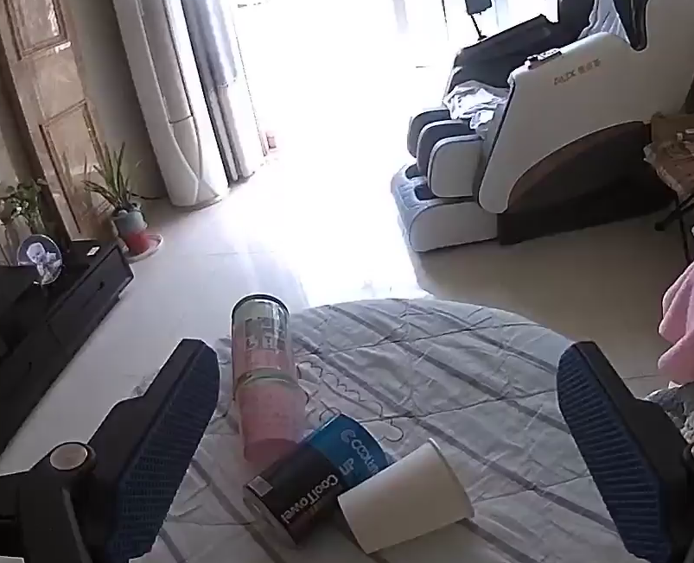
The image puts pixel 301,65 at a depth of 3.04 metres.
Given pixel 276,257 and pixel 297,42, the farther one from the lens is pixel 297,42.
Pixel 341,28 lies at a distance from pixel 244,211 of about 1.22 metres.
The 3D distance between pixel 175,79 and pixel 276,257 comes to 1.13 metres.
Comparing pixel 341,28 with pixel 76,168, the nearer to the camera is pixel 76,168.
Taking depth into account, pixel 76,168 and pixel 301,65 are 1.50 metres apart.
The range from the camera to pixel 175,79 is 2.51 metres.
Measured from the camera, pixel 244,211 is 2.69 metres away.
